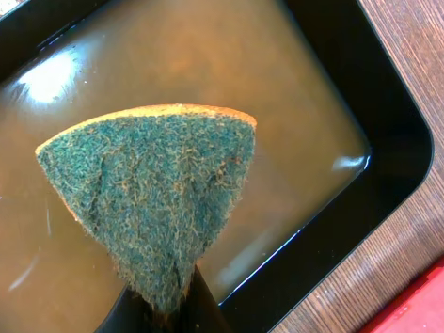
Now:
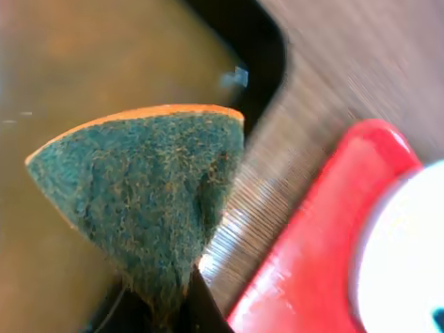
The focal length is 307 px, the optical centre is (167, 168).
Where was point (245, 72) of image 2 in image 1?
[368, 158]
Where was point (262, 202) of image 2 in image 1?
[352, 289]
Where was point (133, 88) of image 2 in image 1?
[263, 147]
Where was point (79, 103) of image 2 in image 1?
hidden
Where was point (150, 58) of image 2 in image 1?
[285, 124]
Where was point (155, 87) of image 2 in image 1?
[283, 151]
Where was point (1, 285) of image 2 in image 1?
[100, 290]
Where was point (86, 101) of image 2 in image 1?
hidden
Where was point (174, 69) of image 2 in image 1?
[304, 139]
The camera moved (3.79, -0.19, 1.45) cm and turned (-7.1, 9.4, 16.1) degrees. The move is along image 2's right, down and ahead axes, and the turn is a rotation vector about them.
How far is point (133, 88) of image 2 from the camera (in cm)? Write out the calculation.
In image 1: (263, 147)
Lens distortion: small
With the camera's turn undone = (263, 147) rotated by (7.1, -9.4, -16.1) degrees = (197, 91)
Parallax in x = 197 - 133 = 64 px
Pixels from centre = 197 - 167 = 30 px
Depth = (focal length × move right - pixels from centre × move ahead) / parallax = (307 × 3.79 - 30 × 1.45) / 64 = (1163.53 - 43.5) / 64 = 1120.03 / 64 = 17.5 cm
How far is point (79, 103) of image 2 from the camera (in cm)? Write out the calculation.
In image 1: hidden, so can't triangulate
Depth by eye ≈ 16.1 cm
